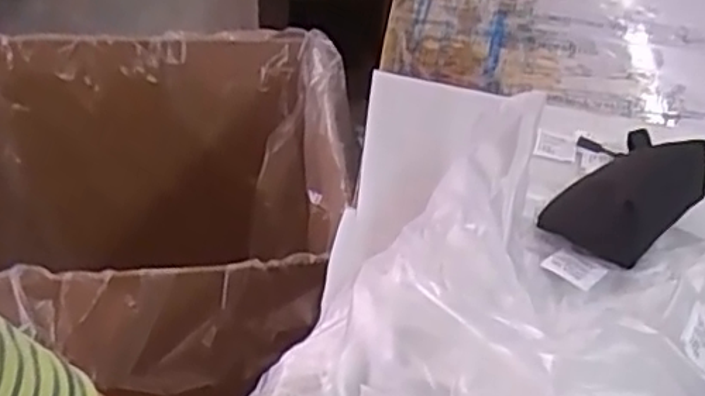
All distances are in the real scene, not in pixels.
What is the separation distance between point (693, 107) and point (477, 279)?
503 millimetres

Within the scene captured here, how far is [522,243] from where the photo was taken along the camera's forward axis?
627 mm

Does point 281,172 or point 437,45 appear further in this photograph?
point 281,172

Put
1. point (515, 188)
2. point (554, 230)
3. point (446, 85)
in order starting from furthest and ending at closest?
1. point (446, 85)
2. point (554, 230)
3. point (515, 188)

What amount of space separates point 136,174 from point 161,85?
150mm

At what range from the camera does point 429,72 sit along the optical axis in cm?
92.1

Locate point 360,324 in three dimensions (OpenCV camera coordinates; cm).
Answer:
(0.5, 8.2, 51.6)

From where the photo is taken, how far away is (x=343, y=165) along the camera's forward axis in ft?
3.400

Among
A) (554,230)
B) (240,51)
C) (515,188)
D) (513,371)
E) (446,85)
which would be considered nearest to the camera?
(513,371)

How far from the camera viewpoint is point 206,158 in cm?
127.4

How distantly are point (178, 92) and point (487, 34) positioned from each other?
49.3cm

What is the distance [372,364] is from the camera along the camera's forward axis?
50.0 centimetres

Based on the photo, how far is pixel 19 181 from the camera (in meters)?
1.263

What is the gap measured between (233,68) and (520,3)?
1.400 feet

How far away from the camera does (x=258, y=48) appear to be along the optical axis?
1.216 meters

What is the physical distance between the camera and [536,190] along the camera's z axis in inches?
27.23

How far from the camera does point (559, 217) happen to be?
0.636 metres

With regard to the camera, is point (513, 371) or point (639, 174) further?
point (639, 174)

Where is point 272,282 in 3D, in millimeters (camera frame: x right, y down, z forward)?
(-85, 92, 873)

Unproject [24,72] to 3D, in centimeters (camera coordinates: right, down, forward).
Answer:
(-46.5, -17.6, 119.9)

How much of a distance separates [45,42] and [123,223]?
0.290 m

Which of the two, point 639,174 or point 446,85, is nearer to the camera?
point 639,174
